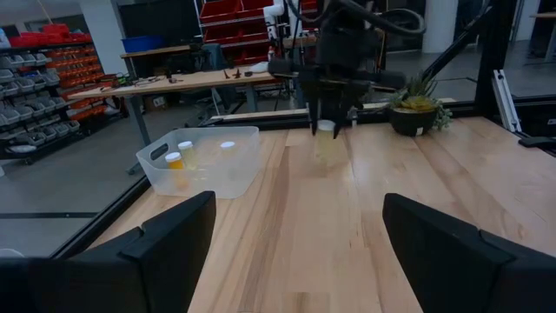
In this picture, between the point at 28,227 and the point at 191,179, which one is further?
the point at 28,227

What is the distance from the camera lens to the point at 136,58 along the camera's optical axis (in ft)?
13.964

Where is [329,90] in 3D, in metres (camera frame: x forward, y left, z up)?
(0.382, -0.067, 0.093)

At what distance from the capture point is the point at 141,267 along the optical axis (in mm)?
58

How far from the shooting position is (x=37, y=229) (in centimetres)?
204.2

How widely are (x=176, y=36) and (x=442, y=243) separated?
4807 millimetres

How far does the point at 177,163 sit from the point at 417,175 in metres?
0.414

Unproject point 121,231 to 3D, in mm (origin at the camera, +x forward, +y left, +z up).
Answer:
(429, 244, -111)

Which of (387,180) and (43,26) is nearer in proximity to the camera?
(387,180)

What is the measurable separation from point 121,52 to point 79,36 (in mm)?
548

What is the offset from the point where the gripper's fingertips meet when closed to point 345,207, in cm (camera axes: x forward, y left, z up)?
(30.3, -8.5, -5.1)

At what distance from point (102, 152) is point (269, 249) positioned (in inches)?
144.30

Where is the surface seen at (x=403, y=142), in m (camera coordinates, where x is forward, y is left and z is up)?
(0.596, -0.262, 0.037)

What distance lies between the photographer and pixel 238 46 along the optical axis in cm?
378.6

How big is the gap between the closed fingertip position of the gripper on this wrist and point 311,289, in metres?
0.217

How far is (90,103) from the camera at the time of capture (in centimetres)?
415.7

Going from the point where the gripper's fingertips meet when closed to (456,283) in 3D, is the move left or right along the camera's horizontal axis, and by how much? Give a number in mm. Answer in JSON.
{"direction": "right", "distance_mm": 35}

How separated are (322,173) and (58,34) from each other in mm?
4771

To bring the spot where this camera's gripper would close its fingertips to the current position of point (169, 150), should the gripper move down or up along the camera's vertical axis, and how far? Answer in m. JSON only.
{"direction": "up", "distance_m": 0.037}

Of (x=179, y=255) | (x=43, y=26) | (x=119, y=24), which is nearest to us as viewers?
(x=179, y=255)

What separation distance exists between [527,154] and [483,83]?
23.1 cm

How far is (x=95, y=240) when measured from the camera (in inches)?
16.73

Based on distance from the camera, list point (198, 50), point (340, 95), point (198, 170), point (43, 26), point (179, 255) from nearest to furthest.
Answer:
point (179, 255), point (340, 95), point (198, 170), point (198, 50), point (43, 26)

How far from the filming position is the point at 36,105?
11.380 ft

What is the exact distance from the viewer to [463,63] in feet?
14.221

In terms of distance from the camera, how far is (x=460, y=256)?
0.070m

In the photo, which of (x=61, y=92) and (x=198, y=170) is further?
(x=61, y=92)
